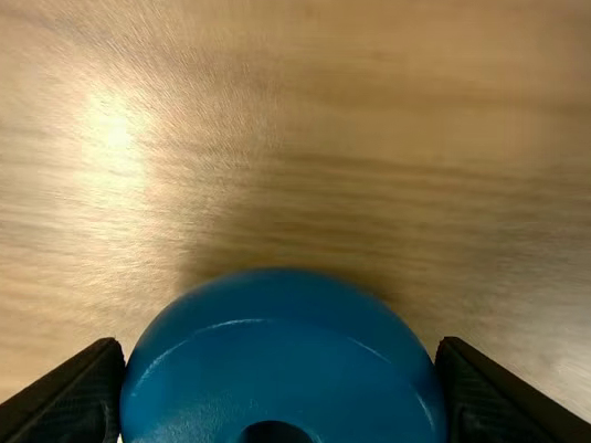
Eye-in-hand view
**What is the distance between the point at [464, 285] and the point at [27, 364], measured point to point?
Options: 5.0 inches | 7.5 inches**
5.0 inches

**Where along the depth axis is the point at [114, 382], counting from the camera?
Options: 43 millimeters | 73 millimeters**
73 millimeters

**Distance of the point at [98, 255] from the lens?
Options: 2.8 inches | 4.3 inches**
4.3 inches

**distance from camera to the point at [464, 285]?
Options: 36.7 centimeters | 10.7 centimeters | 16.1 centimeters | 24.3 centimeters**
10.7 centimeters

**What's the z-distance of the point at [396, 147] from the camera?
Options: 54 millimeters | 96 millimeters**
96 millimeters

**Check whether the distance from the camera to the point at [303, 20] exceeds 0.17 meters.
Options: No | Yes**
No

